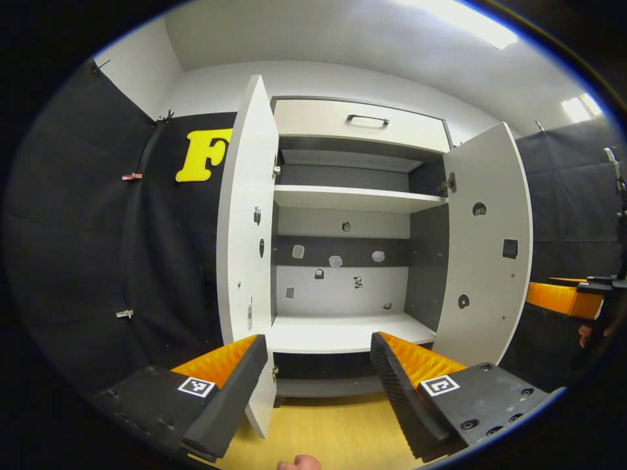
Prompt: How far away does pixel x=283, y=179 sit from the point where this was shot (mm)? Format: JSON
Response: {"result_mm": 767}

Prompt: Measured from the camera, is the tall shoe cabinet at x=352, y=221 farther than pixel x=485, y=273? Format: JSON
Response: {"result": true}

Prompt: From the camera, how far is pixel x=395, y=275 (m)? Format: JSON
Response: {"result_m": 0.778}

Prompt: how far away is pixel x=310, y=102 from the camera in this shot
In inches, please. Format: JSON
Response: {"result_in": 19.4}

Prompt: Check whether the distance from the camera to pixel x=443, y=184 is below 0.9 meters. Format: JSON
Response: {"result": true}

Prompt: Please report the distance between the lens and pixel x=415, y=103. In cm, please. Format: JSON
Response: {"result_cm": 102.0}

